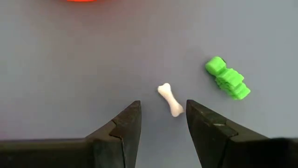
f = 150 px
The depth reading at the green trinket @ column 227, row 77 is 103 millimeters.
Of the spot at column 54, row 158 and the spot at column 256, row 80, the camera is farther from the spot at column 256, row 80.
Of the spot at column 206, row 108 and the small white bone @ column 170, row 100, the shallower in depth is the spot at column 206, row 108.
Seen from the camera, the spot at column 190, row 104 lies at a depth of 96 millimeters.
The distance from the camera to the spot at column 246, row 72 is 120 millimeters.
